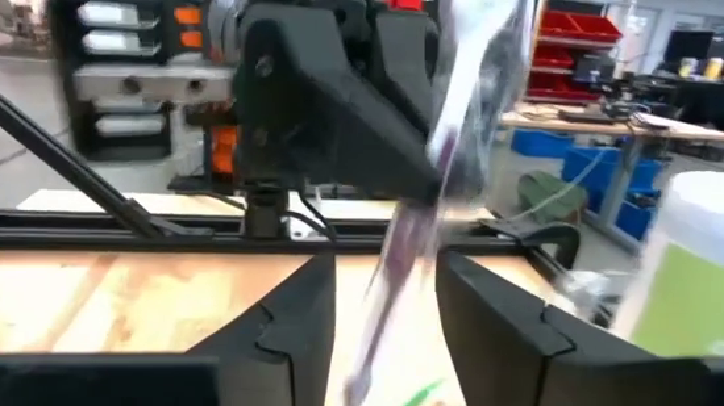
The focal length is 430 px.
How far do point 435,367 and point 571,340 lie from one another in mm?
358

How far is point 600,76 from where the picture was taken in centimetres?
377.6

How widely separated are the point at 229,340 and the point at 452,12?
100 mm

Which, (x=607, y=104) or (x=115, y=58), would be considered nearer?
(x=115, y=58)

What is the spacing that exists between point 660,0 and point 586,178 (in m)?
2.888

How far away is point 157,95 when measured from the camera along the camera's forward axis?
14.7 centimetres

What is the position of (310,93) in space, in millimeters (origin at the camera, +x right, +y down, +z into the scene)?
(-16, -34, 130)

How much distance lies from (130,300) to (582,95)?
404.8 centimetres

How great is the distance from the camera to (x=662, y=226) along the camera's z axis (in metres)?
0.265

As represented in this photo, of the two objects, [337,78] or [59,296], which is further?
[59,296]

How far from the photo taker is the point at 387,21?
0.514ft

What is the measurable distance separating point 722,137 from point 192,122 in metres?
2.967

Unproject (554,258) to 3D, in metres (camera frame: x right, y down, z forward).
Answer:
(0.261, 0.075, 0.588)

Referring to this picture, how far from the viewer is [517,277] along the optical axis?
556mm

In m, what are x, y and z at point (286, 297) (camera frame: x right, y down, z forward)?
(-0.014, 0.017, 0.076)

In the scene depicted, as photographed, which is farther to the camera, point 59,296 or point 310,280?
point 59,296

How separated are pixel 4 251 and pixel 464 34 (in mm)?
589

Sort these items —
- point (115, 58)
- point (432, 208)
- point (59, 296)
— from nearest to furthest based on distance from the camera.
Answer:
point (432, 208), point (115, 58), point (59, 296)

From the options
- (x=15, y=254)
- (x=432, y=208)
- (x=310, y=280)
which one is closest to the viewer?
(x=310, y=280)

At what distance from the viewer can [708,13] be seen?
4.434m

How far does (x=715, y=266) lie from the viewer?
23.4cm

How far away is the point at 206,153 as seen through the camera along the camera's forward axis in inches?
95.99

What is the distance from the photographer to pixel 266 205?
53.4 centimetres
